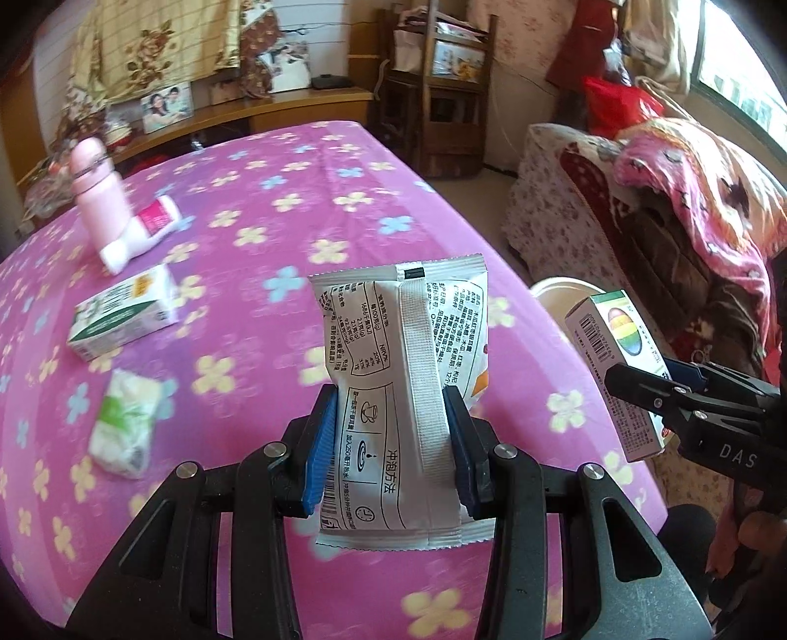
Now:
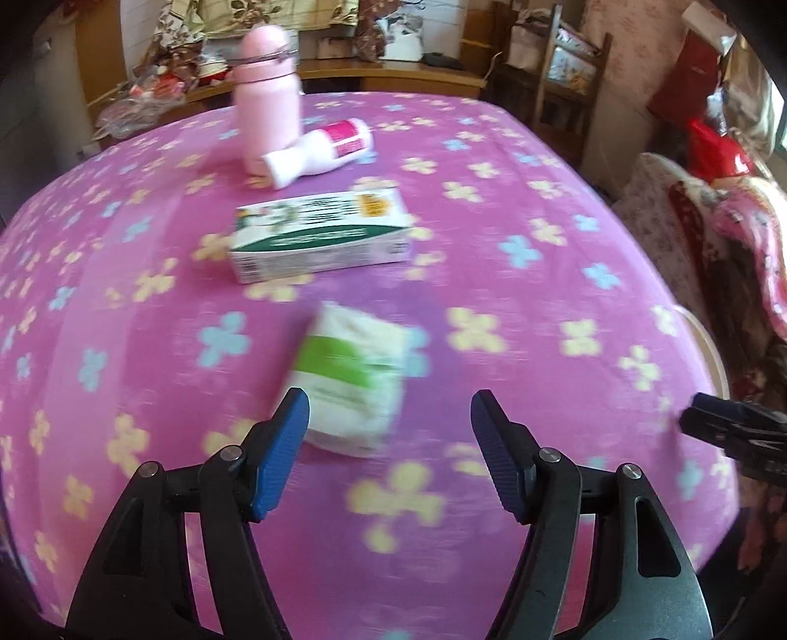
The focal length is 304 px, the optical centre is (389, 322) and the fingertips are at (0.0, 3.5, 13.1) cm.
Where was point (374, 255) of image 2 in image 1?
[148, 325]
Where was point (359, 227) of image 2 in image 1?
[129, 308]
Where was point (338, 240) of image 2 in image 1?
[120, 322]
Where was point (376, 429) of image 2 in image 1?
[127, 457]
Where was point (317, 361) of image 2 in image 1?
[105, 414]
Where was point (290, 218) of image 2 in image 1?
[96, 310]
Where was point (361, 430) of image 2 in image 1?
[120, 458]
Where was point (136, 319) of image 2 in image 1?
[41, 395]
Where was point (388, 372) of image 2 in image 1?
[139, 417]
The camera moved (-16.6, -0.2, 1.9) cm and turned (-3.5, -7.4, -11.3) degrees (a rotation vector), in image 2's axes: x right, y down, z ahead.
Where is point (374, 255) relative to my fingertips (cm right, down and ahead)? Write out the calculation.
In image 1: (148, 325)
Lens distortion: too large to triangulate
Depth ≈ 20.7 cm
Right of the camera = (x − centre x) × depth / focal length = (374 − 389) × 20.7 / 304 = -1.0 cm
Down from the camera = (y − centre y) × depth / focal length = (255 − 322) × 20.7 / 304 = -4.6 cm
From the fingertips = (right, down, depth) − fingertips = (-1.0, -4.6, 20.7) − (0.0, 3.5, 13.1) = (-1.0, -8.1, 7.6) cm
Would the fingertips close on that exact spot? no
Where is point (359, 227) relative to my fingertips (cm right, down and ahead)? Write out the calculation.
In image 1: (129, 308)
Lens distortion: too large to triangulate
Depth ≈ 18.8 cm
Right of the camera ≈ -1.9 cm
Down from the camera ≈ -6.1 cm
From the fingertips = (right, down, depth) − fingertips = (-1.9, -6.1, 18.8) − (0.0, 3.5, 13.1) = (-1.9, -9.6, 5.7) cm
Would the fingertips close on that exact spot? no
